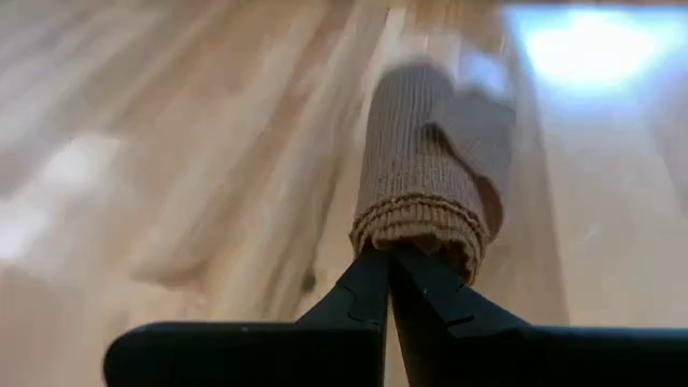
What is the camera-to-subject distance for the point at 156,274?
0.475 feet

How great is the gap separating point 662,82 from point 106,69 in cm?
36.1

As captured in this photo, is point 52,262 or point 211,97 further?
point 211,97

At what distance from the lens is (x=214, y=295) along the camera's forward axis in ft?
0.450

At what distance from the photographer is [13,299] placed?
0.469ft

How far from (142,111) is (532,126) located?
230 millimetres

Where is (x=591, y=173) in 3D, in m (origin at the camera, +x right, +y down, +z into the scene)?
(0.112, -0.011, 0.158)

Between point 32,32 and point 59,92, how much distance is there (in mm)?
121

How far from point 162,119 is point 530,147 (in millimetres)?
208

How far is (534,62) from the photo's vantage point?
21.5cm

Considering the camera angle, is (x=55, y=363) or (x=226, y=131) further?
(x=226, y=131)

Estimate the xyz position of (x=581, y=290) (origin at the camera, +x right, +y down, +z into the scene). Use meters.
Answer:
(0.085, 0.034, 0.126)

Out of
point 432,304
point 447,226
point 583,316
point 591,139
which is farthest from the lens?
point 591,139

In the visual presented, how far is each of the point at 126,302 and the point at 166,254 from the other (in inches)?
0.92

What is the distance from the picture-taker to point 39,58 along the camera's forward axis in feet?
0.894

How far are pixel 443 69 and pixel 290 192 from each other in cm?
12.9

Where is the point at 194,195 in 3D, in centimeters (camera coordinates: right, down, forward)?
(-7.5, -0.1, 17.0)

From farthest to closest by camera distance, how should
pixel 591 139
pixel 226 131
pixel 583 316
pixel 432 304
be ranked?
pixel 226 131, pixel 591 139, pixel 583 316, pixel 432 304

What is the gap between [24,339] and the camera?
13.3cm

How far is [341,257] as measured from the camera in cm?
14.3

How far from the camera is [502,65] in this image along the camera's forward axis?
0.710 feet

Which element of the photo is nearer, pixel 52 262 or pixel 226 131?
pixel 52 262

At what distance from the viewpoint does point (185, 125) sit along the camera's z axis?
20.6 cm
